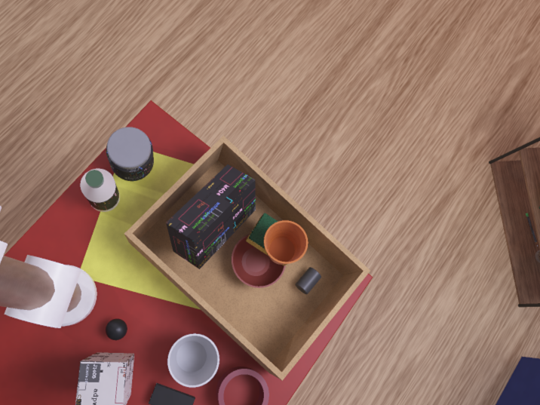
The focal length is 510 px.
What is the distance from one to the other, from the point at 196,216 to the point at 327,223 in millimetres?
1049

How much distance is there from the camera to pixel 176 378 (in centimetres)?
90.3

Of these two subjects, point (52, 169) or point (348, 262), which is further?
point (52, 169)

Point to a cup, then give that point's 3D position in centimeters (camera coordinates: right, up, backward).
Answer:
(285, 242), at (3.0, -7.7, -98.8)

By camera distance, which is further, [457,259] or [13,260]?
[457,259]

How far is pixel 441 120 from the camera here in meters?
2.048

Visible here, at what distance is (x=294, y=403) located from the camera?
5.607 ft

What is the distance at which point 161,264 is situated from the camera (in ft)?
2.971

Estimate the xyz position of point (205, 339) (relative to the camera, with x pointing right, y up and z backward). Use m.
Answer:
(-0.118, -0.251, -0.938)

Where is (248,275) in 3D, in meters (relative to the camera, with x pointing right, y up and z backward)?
(-0.044, -0.148, -1.041)

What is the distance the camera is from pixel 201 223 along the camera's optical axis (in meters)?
0.863

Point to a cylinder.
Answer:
(308, 280)

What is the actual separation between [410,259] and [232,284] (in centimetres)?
104.4

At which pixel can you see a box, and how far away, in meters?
[104,383], 0.780 meters

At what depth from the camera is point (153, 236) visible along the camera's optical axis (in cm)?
102.8

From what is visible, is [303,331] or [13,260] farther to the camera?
[303,331]

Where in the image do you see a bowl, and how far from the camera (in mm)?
(254, 265), 1051 mm

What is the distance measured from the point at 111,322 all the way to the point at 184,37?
1276mm

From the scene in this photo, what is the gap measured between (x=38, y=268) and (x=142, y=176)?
1.092ft

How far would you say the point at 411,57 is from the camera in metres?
2.084

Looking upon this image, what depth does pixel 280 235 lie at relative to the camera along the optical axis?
98.1cm
